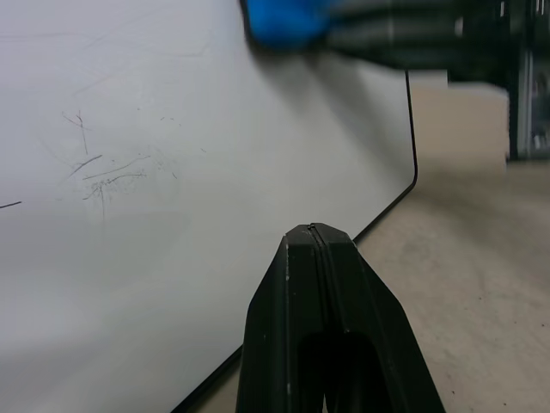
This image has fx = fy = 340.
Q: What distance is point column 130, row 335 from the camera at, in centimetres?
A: 10.4 cm
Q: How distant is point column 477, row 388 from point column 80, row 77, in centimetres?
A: 17.8 cm
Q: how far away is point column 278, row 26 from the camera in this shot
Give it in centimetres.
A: 12.7 cm
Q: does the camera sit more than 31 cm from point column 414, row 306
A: Nope
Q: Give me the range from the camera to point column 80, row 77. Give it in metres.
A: 0.093 m
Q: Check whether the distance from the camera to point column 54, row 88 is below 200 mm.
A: Yep
